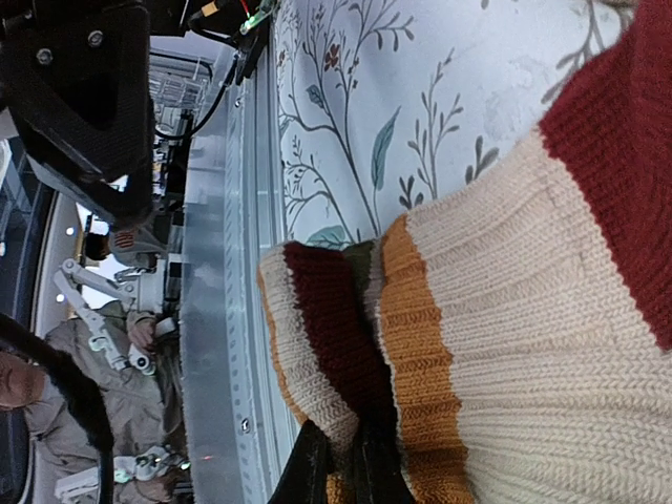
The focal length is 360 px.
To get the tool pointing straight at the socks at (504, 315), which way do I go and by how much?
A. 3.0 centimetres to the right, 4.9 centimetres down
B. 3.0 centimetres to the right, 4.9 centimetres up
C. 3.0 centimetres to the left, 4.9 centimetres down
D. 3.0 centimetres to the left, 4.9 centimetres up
B
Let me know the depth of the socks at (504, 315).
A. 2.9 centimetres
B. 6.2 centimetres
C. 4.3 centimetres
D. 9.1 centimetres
B
